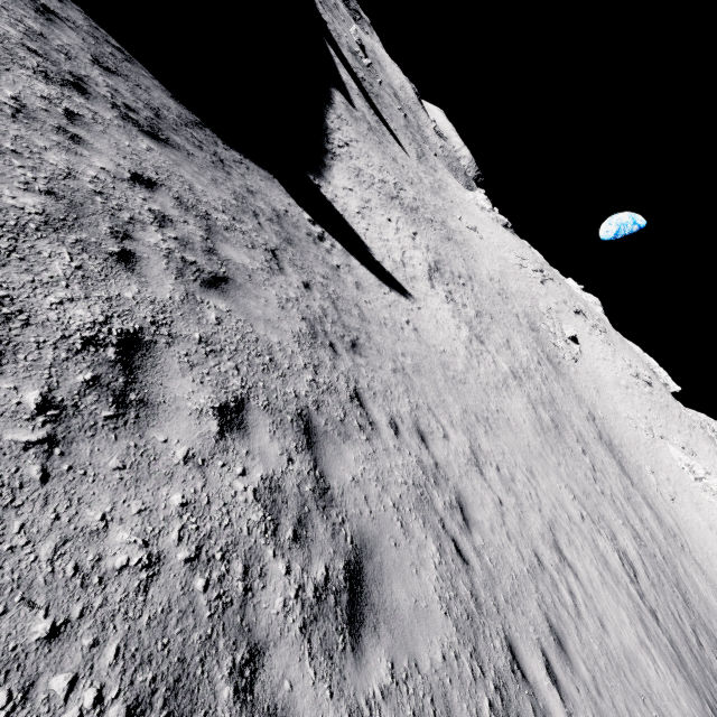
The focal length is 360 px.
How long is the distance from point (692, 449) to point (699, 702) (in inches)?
1921

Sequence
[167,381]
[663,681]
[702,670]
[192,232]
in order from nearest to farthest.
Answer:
1. [167,381]
2. [192,232]
3. [663,681]
4. [702,670]

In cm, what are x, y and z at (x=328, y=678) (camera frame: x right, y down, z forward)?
(-20, 218, 245)

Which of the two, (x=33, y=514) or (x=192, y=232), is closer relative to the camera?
(x=33, y=514)

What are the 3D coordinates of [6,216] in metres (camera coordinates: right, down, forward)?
(-2.82, -1.13, 2.87)

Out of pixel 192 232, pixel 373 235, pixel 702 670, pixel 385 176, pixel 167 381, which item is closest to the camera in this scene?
pixel 167 381

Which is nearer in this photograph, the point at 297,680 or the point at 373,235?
the point at 297,680

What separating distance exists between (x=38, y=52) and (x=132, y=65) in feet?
15.3

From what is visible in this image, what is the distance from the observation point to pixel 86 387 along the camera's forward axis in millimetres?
2459

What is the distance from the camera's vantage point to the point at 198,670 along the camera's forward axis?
1.90 metres

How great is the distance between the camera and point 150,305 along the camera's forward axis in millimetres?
3582

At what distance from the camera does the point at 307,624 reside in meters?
2.60

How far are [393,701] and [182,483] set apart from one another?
230cm

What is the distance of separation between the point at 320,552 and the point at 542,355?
39.2 metres

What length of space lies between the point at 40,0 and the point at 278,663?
1106cm

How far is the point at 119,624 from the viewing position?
177cm

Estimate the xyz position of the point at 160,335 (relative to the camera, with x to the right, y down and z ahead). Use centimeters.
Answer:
(-188, -22, 341)

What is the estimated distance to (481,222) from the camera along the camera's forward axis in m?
63.0

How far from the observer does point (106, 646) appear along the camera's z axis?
1680 mm

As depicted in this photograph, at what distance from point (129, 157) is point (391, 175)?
35418 millimetres

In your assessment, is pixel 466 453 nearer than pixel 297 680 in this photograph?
No

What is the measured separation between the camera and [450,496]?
6.76 meters

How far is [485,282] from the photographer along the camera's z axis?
38.9m
